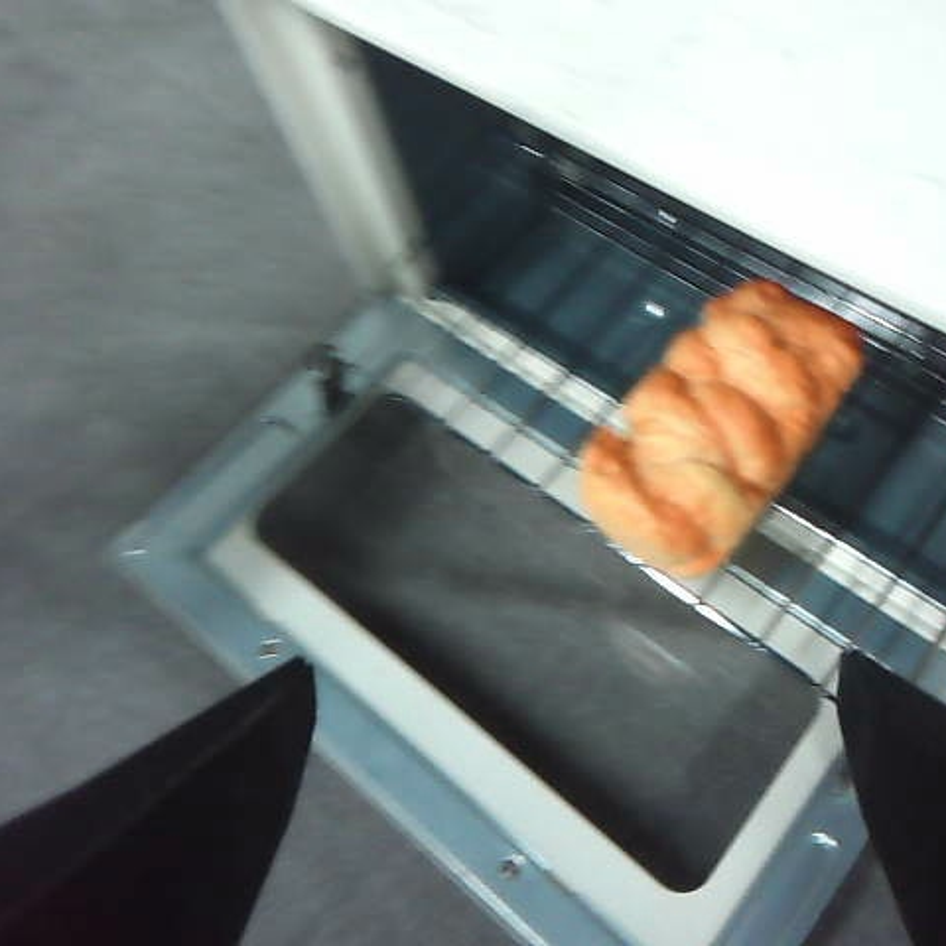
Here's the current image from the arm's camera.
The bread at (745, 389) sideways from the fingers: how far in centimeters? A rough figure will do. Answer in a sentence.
With respect to the gripper tips, the lateral displacement of the bread at (745, 389) is 5 cm to the right.
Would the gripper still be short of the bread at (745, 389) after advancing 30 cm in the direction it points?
nope
